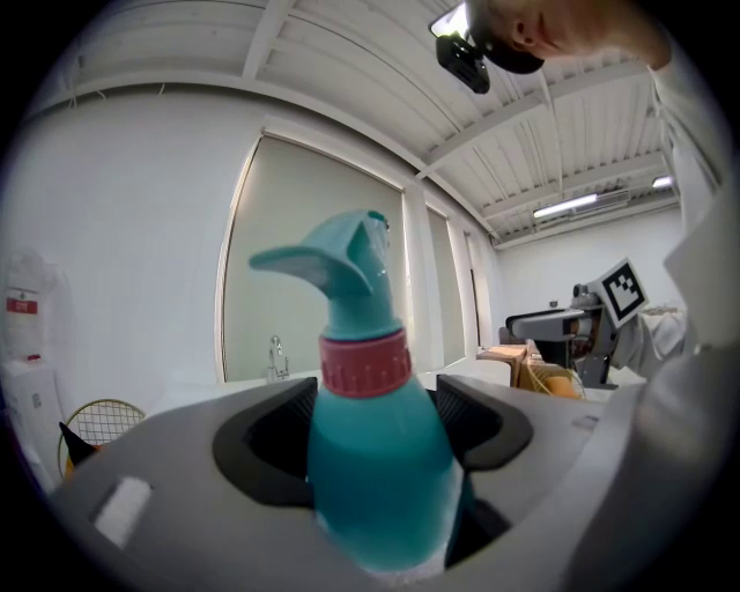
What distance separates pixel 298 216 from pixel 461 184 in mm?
2380

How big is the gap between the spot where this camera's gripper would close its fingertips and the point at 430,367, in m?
1.577

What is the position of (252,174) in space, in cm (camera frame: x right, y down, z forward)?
(-85.0, -85.7, 95.0)

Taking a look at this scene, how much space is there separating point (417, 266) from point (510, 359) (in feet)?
4.429

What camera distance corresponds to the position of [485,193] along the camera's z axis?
90.48 inches

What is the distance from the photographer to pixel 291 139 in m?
1.129

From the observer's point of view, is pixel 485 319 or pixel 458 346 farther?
pixel 485 319

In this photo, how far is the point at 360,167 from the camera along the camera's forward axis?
1.553 m

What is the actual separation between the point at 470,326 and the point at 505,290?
2.079 meters

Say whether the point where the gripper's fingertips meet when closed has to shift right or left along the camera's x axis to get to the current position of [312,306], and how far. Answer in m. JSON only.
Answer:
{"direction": "left", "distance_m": 0.393}

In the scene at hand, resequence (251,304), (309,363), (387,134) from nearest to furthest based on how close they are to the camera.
1. (251,304)
2. (309,363)
3. (387,134)

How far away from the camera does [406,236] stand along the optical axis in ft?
5.996

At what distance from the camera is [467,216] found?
2621 millimetres

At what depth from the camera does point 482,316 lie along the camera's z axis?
255.5 cm

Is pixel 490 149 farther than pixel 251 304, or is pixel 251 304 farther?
pixel 490 149

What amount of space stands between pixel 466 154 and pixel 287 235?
88.94 inches

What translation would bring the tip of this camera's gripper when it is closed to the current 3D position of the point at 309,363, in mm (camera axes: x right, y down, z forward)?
(-398, 377, 895)

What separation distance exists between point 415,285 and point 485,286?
5.604ft

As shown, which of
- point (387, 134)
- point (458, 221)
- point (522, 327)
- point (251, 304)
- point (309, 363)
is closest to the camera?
point (522, 327)

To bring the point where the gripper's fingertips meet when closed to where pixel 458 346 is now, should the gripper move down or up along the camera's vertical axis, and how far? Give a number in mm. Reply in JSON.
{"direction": "down", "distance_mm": 603}

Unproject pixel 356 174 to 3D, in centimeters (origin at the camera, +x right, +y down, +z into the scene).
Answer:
(-15.8, -122.6, 156.5)

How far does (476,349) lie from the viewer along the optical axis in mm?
2020

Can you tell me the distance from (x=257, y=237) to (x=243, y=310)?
454mm

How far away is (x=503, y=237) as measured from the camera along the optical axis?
3298mm

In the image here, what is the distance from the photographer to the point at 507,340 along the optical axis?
201.8cm

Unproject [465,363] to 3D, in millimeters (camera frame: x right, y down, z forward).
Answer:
(1004, 750, 1681)
